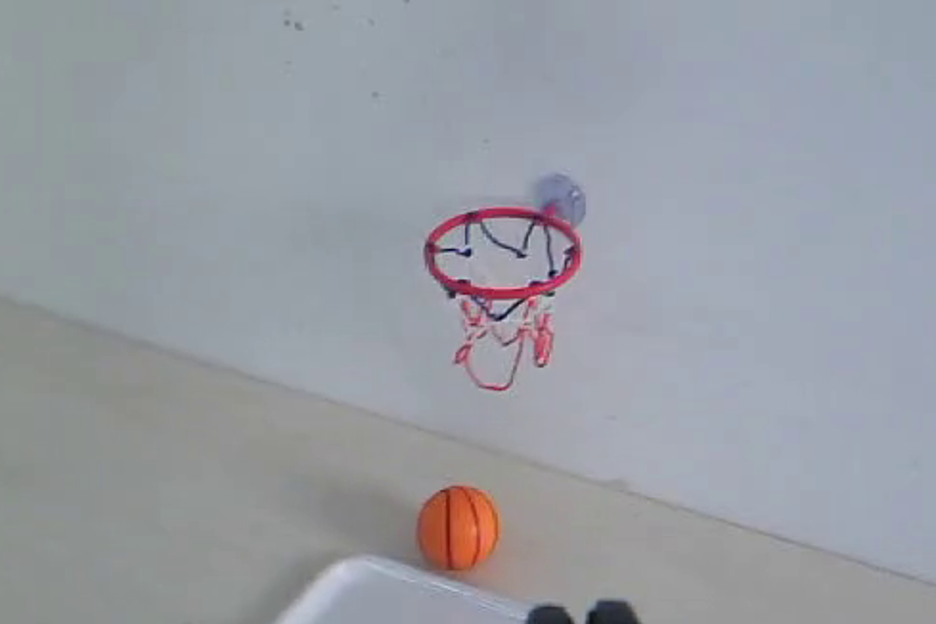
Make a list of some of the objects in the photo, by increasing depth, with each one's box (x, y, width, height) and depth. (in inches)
- orange mini basketball: [417, 486, 83, 84], 25.9 in
- red basketball hoop: [423, 176, 161, 216], 26.8 in

